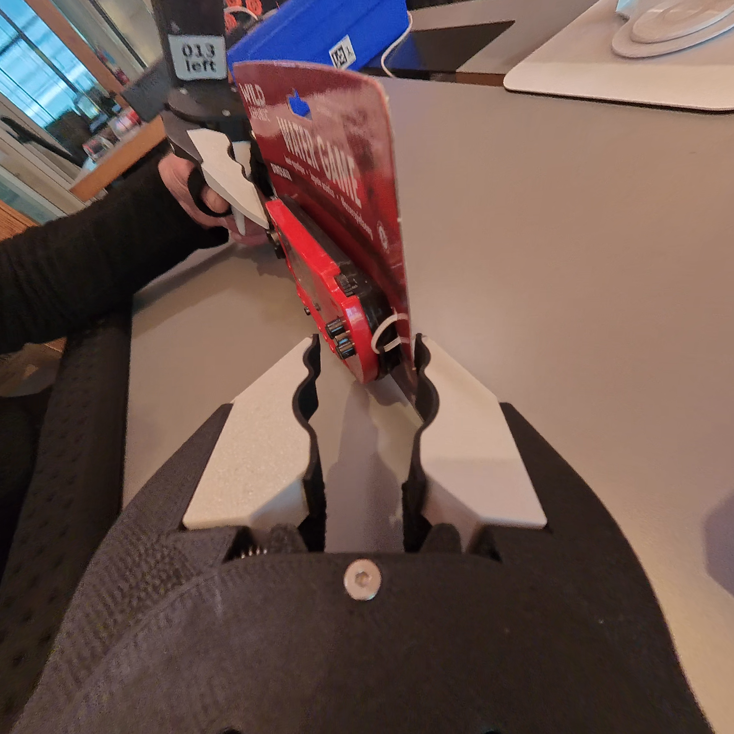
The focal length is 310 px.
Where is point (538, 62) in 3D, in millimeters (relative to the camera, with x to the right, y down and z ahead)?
(168, -297, 301)

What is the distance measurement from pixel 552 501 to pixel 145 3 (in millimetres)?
7113

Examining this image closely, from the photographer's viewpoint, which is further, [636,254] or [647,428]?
[636,254]

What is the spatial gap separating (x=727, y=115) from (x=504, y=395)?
22.7 cm

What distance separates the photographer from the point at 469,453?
76mm

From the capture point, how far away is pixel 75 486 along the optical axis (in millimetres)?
246

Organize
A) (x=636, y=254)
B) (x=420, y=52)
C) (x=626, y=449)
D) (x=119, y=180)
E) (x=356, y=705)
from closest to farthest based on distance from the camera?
1. (x=356, y=705)
2. (x=626, y=449)
3. (x=636, y=254)
4. (x=420, y=52)
5. (x=119, y=180)

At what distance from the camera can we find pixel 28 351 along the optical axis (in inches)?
92.61

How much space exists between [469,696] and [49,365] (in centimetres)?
91.5

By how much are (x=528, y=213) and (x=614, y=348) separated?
0.119m

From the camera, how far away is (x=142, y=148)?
67.0 cm

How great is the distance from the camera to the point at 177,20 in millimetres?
215

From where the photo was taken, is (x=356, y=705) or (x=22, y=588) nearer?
(x=356, y=705)

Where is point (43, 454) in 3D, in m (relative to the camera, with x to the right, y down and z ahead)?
(-0.308, 0.083, 0.293)

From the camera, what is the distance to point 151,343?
360mm

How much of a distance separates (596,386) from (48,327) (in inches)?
22.00

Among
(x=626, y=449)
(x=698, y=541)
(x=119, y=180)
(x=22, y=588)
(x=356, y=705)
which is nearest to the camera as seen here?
(x=356, y=705)

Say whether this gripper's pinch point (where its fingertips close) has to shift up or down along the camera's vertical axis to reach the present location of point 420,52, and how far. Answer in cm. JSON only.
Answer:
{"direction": "up", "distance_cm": 45.1}

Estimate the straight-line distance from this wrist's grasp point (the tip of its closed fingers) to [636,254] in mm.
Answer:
157

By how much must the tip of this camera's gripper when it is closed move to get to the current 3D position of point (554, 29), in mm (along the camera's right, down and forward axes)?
(199, -343, 174)

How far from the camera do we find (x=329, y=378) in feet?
0.723

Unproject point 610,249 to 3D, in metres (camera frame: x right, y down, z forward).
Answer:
(0.141, -0.068, 0.178)

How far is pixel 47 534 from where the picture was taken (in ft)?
0.758

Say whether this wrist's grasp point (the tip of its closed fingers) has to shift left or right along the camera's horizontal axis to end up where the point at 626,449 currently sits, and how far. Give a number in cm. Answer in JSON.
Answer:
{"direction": "right", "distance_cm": 11.0}

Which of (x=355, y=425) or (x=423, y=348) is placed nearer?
(x=423, y=348)

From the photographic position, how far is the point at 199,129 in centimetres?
23.8

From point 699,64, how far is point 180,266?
54.8 cm
